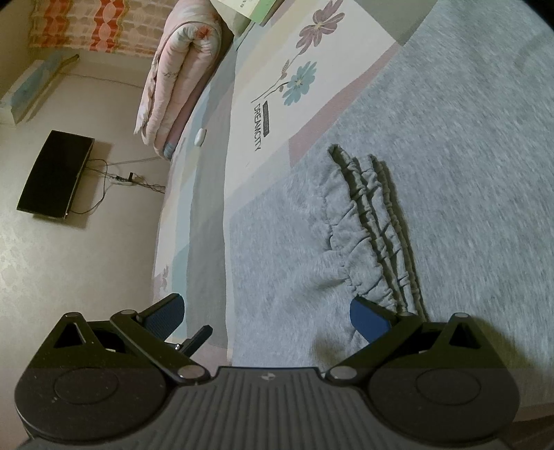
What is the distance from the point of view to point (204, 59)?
2.561 ft

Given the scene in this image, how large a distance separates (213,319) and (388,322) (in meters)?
0.347

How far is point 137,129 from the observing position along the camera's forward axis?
1162 millimetres

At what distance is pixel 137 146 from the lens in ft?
6.153

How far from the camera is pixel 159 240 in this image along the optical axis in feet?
3.553

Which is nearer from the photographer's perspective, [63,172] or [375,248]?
[375,248]

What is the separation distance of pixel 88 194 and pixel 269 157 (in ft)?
5.953

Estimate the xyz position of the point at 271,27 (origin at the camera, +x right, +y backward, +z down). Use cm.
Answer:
(0.5, -42.2, -45.7)

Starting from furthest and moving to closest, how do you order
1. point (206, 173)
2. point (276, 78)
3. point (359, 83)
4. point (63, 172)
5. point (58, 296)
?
point (63, 172), point (58, 296), point (206, 173), point (276, 78), point (359, 83)

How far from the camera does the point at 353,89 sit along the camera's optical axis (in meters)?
0.203

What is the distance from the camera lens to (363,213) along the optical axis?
0.142 m

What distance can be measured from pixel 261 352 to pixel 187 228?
476 millimetres

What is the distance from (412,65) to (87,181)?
6.785 ft

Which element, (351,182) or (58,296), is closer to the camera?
(351,182)

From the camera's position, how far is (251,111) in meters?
0.412

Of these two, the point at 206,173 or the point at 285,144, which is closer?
the point at 285,144

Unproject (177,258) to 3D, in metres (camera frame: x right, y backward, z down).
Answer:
(-0.265, -0.706, 0.061)

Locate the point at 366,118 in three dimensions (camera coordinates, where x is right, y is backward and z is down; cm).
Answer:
(7.5, -17.2, -9.1)

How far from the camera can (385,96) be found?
15.5 cm

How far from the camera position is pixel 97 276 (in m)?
1.412

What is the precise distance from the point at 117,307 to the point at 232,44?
5.242 ft

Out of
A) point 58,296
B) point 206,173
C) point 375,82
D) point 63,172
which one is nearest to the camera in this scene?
point 375,82

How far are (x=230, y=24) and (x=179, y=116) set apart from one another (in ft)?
1.991
